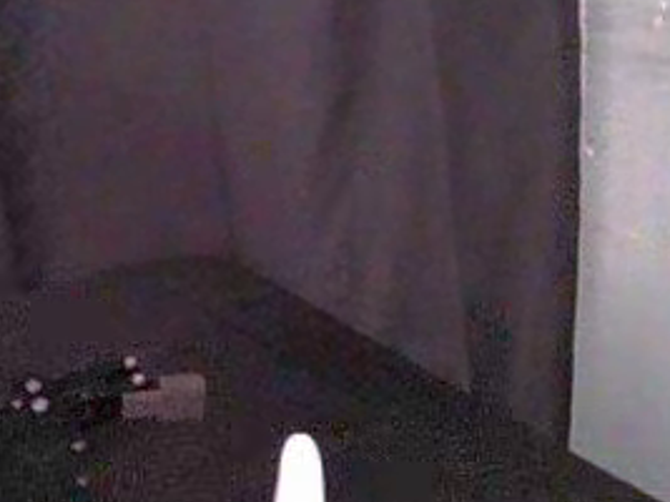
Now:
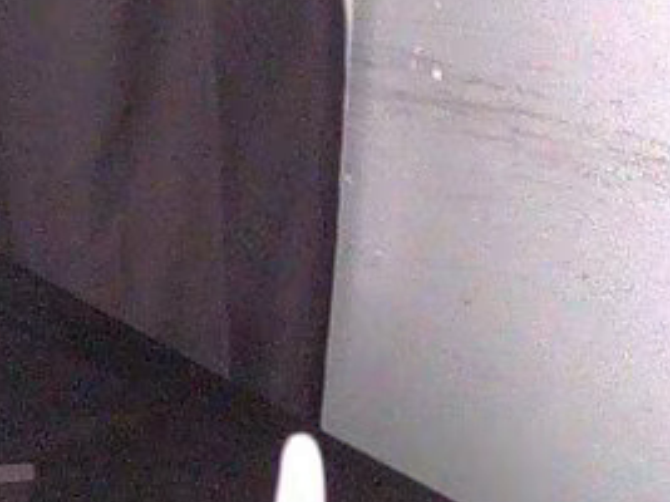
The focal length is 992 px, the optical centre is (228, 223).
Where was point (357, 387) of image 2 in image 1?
[609, 376]
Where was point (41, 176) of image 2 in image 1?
[258, 171]
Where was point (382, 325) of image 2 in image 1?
[635, 309]
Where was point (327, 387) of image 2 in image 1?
[575, 375]
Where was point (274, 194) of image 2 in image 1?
[506, 173]
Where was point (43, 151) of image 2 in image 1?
[259, 146]
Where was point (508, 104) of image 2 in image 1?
out of view
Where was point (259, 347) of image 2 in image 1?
[497, 335]
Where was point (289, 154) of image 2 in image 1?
[520, 130]
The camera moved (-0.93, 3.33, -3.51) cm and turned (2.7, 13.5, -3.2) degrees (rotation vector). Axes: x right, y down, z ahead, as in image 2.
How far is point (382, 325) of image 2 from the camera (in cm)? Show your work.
In image 1: (635, 309)
Lens distortion: small
With the camera's turn undone = (635, 309) rotated by (-2.7, -13.5, 3.2) degrees = (377, 365)
Disparity in y = 365 - 325 = 40 px
Pixels from centre = 365 - 223 = 142 px
Depth = (focal length · move down - pixels from centre · move ahead) / disparity = (992 · 3.33 - 142 · (-3.51)) / 40 = (3303.36 - (-498.42)) / 40 = 3801.78 / 40 = 95.0 cm
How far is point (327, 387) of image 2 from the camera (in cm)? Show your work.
In image 1: (575, 375)
Lens distortion: small
With the camera's turn undone = (575, 375) rotated by (-2.7, -13.5, 3.2) degrees = (321, 426)
Disparity in y = 426 - 387 = 39 px
Pixels from centre = 426 - 223 = 203 px
Depth = (focal length · move down - pixels from centre · move ahead) / disparity = (992 · 3.33 - 203 · (-3.51)) / 39 = (3303.36 - (-712.53)) / 39 = 4015.89 / 39 = 103.0 cm
